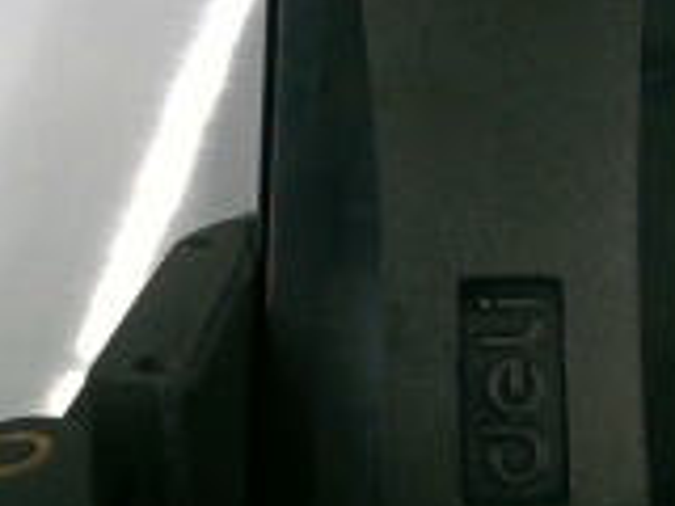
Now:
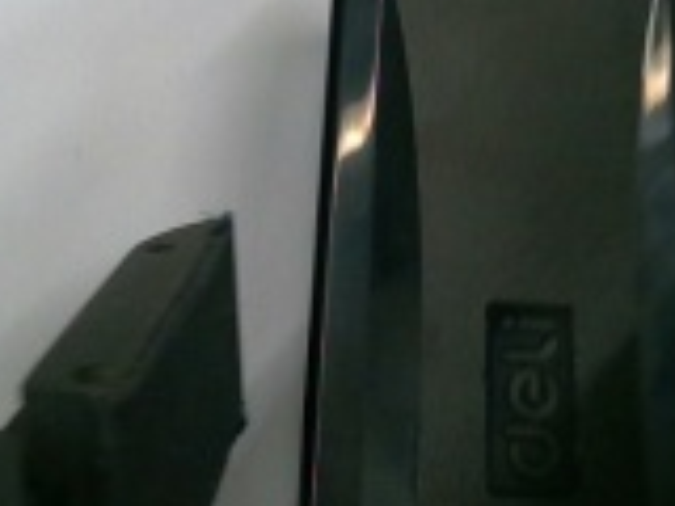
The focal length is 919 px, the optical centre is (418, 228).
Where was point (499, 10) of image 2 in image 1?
moved
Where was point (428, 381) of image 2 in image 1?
moved
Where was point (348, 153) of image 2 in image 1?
moved
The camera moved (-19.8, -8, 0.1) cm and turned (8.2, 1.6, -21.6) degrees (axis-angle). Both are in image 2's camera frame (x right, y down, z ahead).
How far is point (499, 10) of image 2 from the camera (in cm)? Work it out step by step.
Match in image 1: it moved, so can't triangulate
Depth by eye ~ 8.9 cm
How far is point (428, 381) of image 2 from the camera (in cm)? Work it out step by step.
Match in image 1: it moved, so can't triangulate
Depth by eye ~ 7.9 cm
